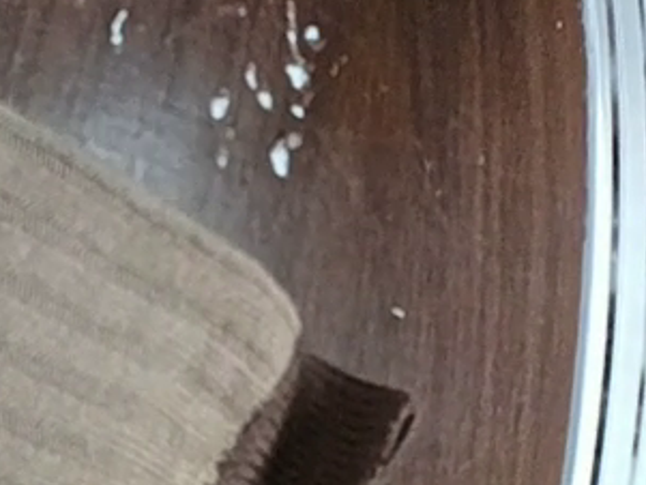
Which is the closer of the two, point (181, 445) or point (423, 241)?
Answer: point (181, 445)
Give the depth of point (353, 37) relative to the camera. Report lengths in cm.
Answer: 12.4 cm
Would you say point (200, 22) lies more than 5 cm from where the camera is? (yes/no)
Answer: yes
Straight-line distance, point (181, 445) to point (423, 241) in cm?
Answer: 6.4 cm
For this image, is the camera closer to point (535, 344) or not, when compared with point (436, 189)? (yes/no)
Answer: no
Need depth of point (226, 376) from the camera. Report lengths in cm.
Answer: 9.3 cm
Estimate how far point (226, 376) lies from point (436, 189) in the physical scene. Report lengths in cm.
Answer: 6.2 cm
